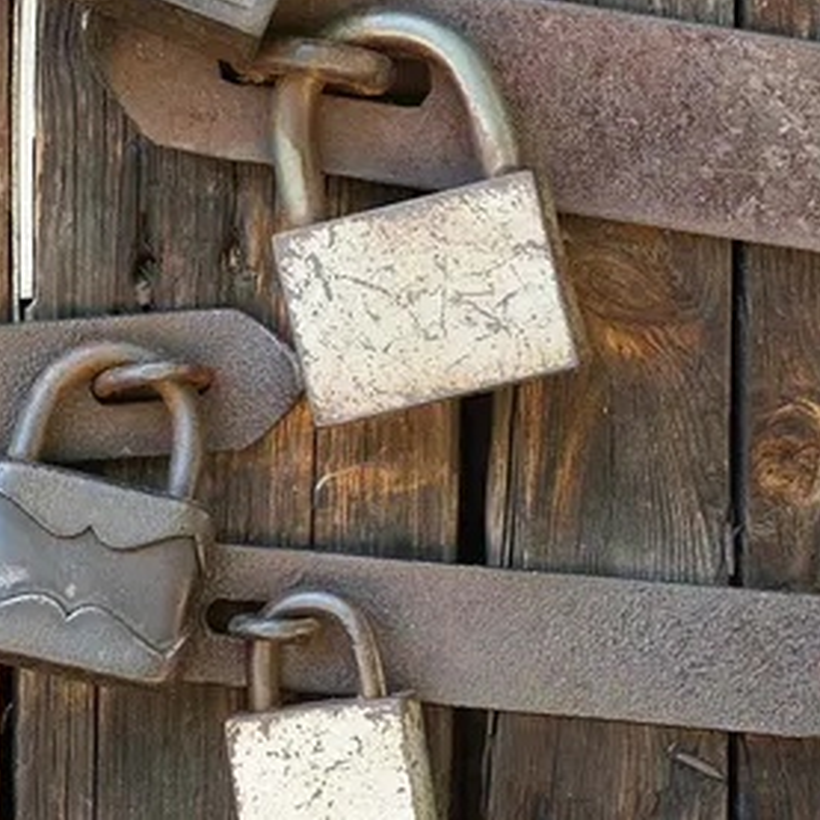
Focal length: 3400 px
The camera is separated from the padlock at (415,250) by 85.0 centimetres.
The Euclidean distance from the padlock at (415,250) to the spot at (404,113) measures 4.7 centimetres.
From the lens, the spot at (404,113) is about 88.1 centimetres away.
